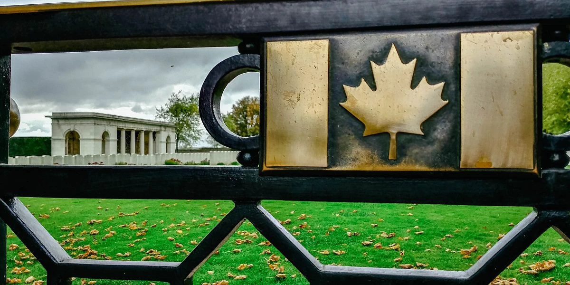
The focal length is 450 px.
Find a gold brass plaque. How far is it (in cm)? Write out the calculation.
Pixel: (402, 102)
Edge pixels: (265, 106), (539, 97)
Size in pixels = √((539 − 265)² + (106 − 97)²) = 274 px
Actual size ≈ 31.4 cm
Distance = focal length × actual size / size in pixels = 450 × 31.4 / 274 = 51.6 cm
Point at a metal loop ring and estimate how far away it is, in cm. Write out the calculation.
Pixel: (216, 97)
Edge pixels: (223, 144), (228, 57)
Size in pixels = √((228 − 223)² + (144 − 57)²) = 87 px
Actual size ≈ 10.8 cm
Distance = focal length × actual size / size in pixels = 450 × 10.8 / 87 = 55.9 cm
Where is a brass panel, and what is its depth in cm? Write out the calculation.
Pixel: (498, 99)
Edge pixels: (497, 167), (498, 32)
Size in pixels = √((498 − 497)² + (167 − 32)²) = 135 px
Actual size ≈ 14.9 cm
Distance = focal length × actual size / size in pixels = 450 × 14.9 / 135 = 49.7 cm
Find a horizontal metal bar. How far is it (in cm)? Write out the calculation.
Pixel: (120, 270)
Edge pixels: (57, 267), (178, 271)
Size in pixels = √((178 − 57)² + (271 − 267)²) = 121 px
Actual size ≈ 15.4 cm
Distance = focal length × actual size / size in pixels = 450 × 15.4 / 121 = 57.3 cm
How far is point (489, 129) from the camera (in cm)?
49.6
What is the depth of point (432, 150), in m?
0.509
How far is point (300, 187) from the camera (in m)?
0.537
